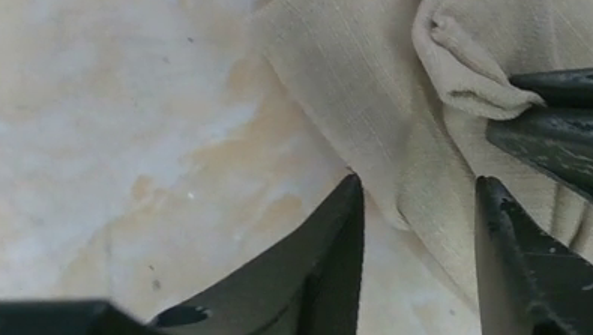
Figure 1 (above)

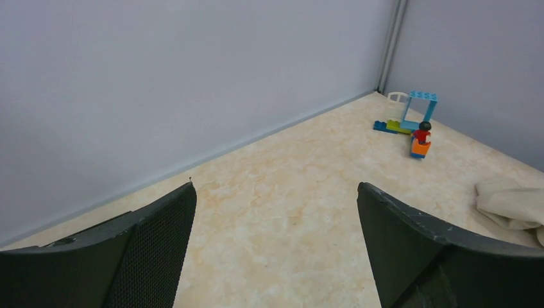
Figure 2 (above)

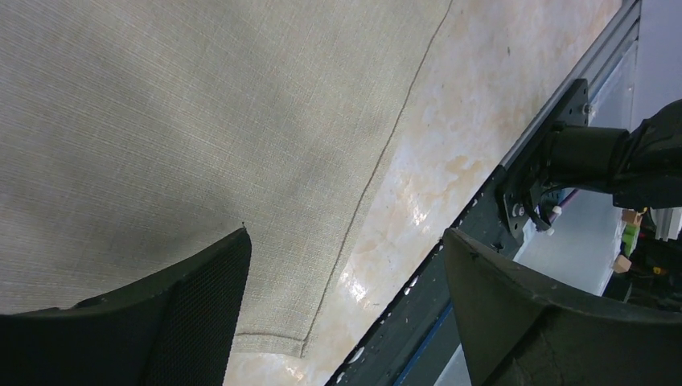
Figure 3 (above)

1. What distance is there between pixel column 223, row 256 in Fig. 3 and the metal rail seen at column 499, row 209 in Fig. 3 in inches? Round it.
My estimate is 11 in.
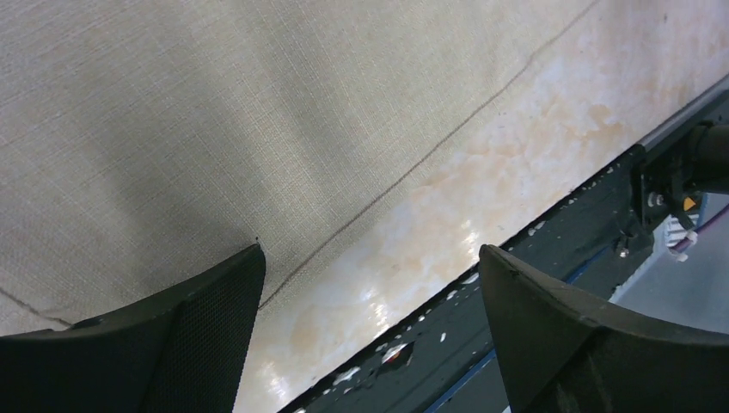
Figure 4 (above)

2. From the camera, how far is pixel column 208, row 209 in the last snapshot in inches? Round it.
I'd say 6 in.
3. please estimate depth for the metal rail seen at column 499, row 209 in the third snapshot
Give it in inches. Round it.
Approximately 13 in.
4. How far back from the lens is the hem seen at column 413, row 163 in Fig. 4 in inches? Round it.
I'd estimate 7 in.
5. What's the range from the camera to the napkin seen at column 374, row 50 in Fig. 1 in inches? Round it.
6 in from the camera.
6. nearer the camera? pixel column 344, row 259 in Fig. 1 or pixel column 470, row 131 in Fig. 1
Going with pixel column 344, row 259 in Fig. 1.
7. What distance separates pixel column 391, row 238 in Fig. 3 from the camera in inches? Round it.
Its depth is about 9 in.
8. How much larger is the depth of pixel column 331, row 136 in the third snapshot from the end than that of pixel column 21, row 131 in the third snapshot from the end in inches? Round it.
That's about 12 in.
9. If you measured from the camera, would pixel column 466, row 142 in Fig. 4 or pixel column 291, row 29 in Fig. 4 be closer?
Pixel column 291, row 29 in Fig. 4, by the look of it.
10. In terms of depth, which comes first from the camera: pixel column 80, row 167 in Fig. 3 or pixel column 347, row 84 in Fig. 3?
It looks like pixel column 80, row 167 in Fig. 3 is nearer.
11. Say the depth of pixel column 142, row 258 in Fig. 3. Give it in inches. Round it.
About 5 in from the camera.
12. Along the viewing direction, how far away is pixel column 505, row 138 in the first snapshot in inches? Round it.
6 in, roughly.
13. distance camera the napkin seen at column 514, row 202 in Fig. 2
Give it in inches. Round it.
Around 20 in.
